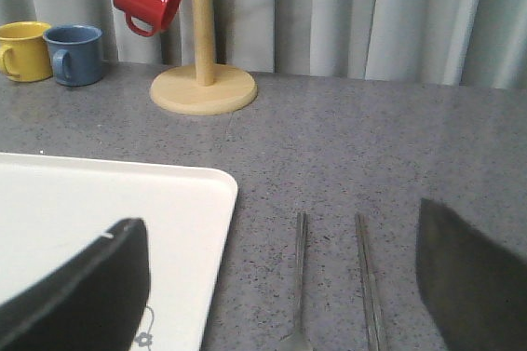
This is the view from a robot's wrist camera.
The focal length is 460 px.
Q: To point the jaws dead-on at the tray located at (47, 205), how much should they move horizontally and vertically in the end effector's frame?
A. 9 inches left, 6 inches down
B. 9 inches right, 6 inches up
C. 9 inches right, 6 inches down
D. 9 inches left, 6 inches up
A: A
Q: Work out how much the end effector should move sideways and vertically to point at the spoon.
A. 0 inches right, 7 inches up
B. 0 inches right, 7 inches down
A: B
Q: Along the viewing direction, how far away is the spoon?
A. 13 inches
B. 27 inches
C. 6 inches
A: A
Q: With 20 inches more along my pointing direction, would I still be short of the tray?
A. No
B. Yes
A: A
